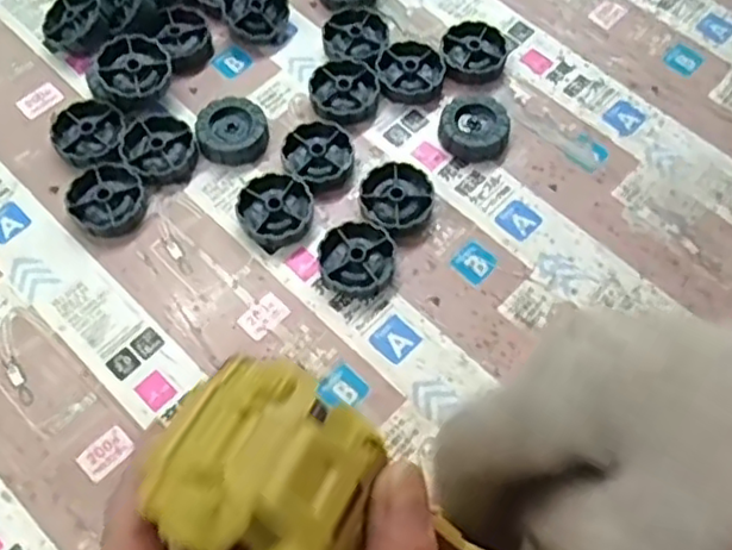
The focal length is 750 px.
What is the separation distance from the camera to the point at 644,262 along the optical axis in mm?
390

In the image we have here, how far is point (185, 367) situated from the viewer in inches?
14.43

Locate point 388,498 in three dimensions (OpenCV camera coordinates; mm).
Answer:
(6, 63, 212)

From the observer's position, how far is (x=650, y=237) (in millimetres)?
395

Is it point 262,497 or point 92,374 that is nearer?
point 262,497

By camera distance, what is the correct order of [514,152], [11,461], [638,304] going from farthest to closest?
1. [514,152]
2. [638,304]
3. [11,461]

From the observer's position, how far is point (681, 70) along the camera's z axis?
1.443ft

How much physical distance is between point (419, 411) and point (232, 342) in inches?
3.85

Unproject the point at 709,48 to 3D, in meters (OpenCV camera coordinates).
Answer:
(0.208, -0.137, 0.449)

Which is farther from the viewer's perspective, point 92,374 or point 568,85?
point 568,85

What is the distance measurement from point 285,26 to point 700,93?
0.819ft

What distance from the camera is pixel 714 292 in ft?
1.257

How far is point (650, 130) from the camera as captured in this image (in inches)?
16.73

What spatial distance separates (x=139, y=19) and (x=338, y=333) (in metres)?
0.224

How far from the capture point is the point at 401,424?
35.4 cm

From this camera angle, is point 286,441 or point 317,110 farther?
point 317,110

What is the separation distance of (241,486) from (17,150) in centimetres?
30.6

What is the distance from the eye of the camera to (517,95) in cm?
43.8

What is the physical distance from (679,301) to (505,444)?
7.34 inches

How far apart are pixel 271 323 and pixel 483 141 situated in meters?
0.152

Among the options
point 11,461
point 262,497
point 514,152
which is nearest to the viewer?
point 262,497

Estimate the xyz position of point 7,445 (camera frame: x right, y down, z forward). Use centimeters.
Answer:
(-16.4, 7.8, 34.9)

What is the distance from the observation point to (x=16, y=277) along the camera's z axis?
1.271ft
